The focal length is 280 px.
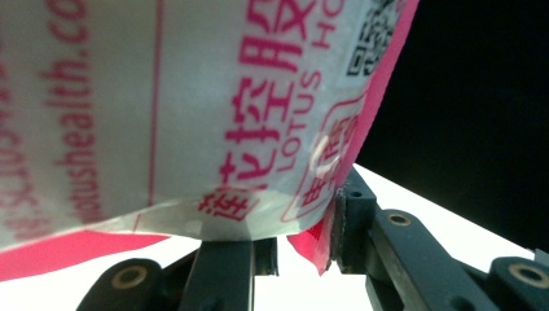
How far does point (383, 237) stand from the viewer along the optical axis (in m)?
0.067

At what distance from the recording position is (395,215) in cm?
7.4

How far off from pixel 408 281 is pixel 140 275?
0.177ft

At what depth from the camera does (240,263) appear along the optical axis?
0.188ft

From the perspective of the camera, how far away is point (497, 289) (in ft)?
0.181

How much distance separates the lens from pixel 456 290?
50mm

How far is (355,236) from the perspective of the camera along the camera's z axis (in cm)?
7.8

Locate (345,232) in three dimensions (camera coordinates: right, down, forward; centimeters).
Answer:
(1.9, 2.1, 7.7)

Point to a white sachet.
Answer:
(194, 110)

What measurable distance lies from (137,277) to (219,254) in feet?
0.056

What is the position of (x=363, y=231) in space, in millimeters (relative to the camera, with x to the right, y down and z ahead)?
(24, 21, 77)

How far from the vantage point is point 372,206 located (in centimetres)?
7.5

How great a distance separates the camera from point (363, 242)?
3.12 inches
